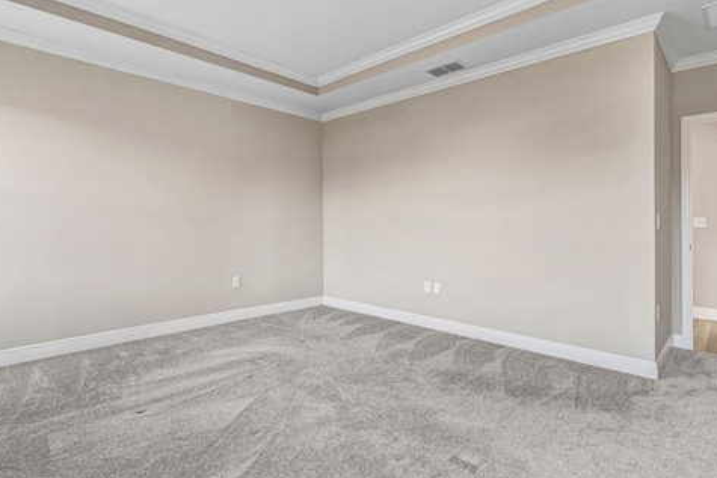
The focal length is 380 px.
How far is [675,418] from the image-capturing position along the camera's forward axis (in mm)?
2402

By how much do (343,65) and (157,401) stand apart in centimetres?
356

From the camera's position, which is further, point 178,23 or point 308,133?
point 308,133

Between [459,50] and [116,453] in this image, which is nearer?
[116,453]

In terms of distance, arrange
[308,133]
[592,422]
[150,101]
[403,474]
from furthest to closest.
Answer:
[308,133]
[150,101]
[592,422]
[403,474]

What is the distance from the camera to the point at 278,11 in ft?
9.79

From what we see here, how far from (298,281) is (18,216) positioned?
2.97 meters

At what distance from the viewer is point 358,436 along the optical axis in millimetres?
2183

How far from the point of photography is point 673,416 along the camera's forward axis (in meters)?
2.42

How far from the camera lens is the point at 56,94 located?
3214mm

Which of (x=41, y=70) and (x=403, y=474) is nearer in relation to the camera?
(x=403, y=474)

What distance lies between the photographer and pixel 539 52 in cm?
335

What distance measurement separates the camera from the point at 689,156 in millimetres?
3547

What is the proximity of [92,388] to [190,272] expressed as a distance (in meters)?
1.58

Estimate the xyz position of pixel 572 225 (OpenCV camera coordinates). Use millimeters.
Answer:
(1826, -130, 3310)

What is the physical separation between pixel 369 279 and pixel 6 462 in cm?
357

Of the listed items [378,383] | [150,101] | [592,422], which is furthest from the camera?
[150,101]

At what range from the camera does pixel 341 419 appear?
2.36 metres

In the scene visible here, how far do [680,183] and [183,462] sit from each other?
4448 mm

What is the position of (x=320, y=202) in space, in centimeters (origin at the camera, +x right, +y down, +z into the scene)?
(-55, -54, 545)

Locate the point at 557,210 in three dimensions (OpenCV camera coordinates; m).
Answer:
(1.74, -0.27, 3.39)

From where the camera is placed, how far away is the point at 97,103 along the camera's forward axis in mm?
3441

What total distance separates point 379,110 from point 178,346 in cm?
344
